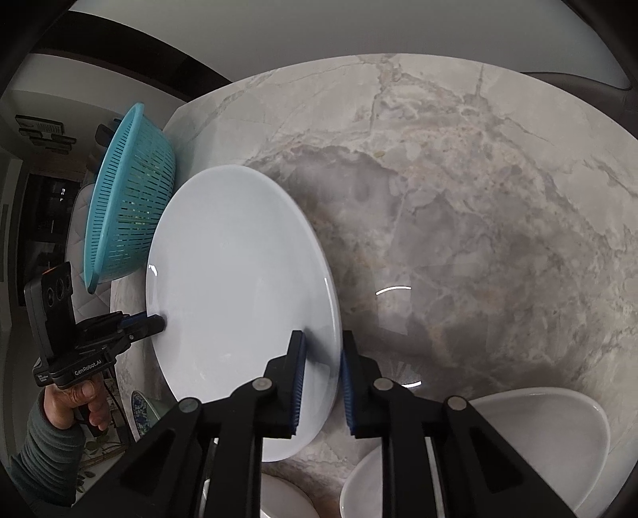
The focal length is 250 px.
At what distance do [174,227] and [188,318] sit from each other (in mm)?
82

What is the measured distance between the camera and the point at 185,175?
0.234 metres

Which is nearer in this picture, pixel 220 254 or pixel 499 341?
pixel 499 341

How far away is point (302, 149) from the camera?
0.507 feet

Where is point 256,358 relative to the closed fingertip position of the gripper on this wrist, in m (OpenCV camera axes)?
(-0.045, 0.020, 0.026)

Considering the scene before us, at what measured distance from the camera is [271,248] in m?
0.140

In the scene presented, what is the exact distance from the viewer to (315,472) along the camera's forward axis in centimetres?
13.9

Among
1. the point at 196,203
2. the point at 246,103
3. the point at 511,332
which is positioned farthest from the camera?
the point at 246,103

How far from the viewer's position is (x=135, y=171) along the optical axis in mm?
165

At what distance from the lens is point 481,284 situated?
10.0 centimetres

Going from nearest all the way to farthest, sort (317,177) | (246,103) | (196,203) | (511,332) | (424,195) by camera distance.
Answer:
1. (511,332)
2. (424,195)
3. (317,177)
4. (196,203)
5. (246,103)

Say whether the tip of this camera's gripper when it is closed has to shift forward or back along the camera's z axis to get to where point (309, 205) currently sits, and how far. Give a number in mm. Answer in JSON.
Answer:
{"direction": "forward", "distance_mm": 20}

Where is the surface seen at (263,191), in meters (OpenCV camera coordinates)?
(-0.033, -0.049, 0.133)

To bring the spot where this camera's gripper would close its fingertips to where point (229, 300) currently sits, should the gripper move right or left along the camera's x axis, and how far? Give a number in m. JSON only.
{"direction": "left", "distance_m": 0.068}

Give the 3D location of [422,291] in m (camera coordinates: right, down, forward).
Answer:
(0.051, 0.008, 0.115)

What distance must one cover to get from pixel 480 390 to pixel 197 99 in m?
0.437

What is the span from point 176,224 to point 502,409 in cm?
26.8

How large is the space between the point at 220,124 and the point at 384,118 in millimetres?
183

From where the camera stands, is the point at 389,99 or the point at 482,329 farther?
the point at 389,99

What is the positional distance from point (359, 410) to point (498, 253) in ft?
0.314

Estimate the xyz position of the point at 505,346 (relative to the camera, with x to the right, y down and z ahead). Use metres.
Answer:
(0.091, 0.035, 0.091)

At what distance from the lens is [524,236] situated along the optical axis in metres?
0.089

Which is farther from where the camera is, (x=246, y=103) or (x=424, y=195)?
(x=246, y=103)

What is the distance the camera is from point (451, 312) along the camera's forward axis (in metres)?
0.107

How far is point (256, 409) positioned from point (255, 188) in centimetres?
12.0

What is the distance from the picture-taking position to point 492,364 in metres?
0.094

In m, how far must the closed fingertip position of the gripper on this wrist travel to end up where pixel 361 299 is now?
0.032
